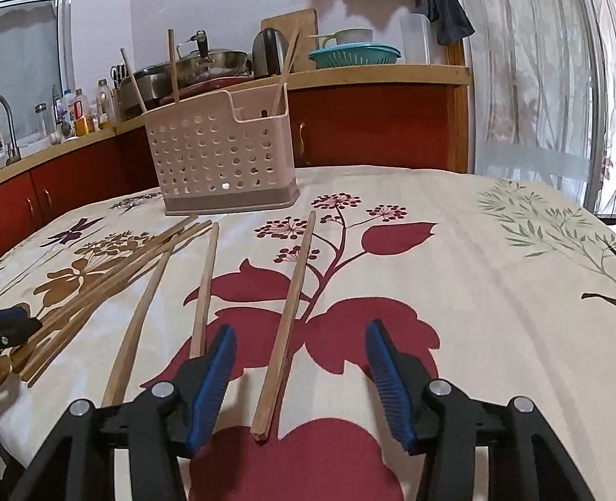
Quick one: depth of point x=413, y=137?
around 22.5in

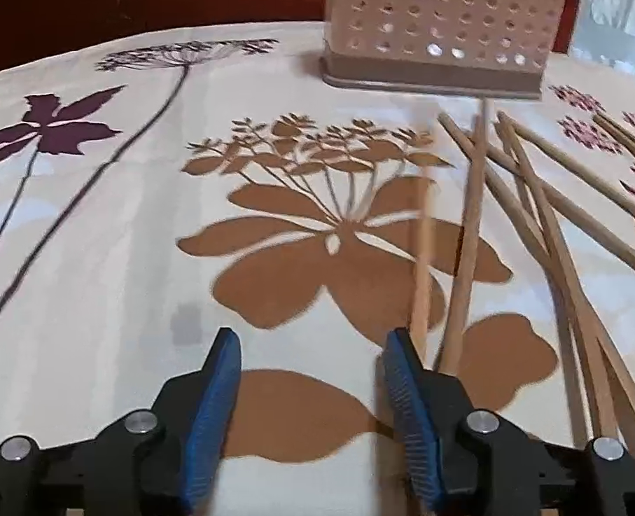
Quick one: depth of point x=378, y=107?
around 10.5in

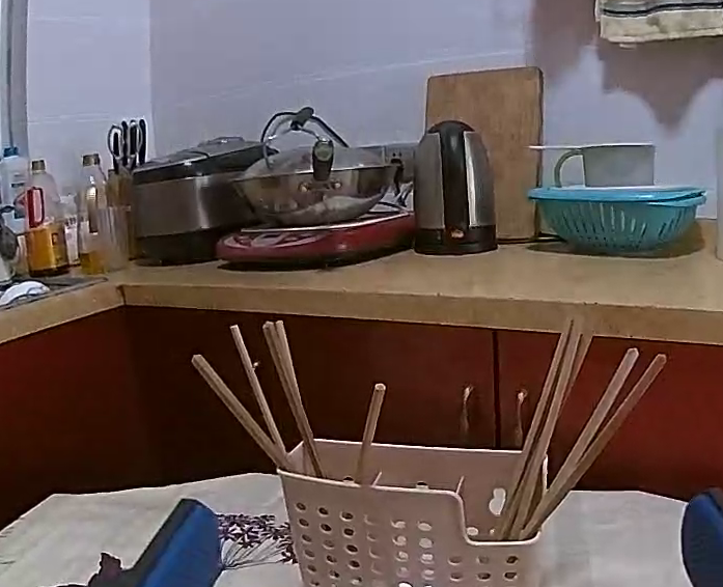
Quick one: depth of point x=475, y=190?
around 41.9in

